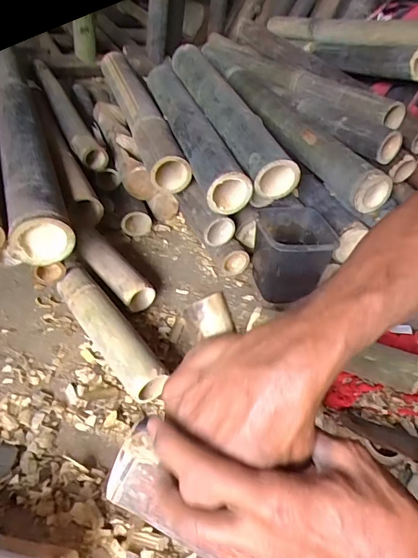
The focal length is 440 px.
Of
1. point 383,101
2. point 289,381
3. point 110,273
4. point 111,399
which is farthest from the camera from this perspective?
point 383,101

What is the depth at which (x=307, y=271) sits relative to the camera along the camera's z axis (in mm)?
674

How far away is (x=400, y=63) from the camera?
32.21 inches

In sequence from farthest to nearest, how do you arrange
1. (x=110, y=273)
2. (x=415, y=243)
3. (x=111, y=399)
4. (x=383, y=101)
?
(x=383, y=101)
(x=110, y=273)
(x=111, y=399)
(x=415, y=243)

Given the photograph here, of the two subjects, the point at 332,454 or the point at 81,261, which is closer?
the point at 332,454

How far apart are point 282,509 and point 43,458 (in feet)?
1.126

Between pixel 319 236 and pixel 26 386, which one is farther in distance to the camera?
pixel 319 236

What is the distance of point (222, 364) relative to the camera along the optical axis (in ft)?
0.905

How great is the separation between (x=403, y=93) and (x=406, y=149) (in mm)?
144

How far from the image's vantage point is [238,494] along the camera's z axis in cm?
24.6

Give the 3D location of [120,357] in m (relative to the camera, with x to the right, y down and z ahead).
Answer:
(-0.111, 0.099, 0.556)

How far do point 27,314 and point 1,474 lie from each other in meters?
0.247

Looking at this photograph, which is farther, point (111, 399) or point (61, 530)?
point (111, 399)

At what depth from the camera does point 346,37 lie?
3.287ft

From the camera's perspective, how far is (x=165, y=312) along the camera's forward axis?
68.7 centimetres

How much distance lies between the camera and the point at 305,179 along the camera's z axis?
826 millimetres

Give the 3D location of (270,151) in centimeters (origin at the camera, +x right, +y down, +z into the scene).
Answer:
(9.5, -19.7, 68.6)

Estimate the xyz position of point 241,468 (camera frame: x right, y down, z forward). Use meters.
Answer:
(0.018, 0.109, 0.255)

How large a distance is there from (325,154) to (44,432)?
63.1 centimetres

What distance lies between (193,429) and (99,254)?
0.478 metres

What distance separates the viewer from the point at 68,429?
0.525 metres

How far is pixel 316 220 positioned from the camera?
2.368 feet

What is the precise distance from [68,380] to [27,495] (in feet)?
0.498
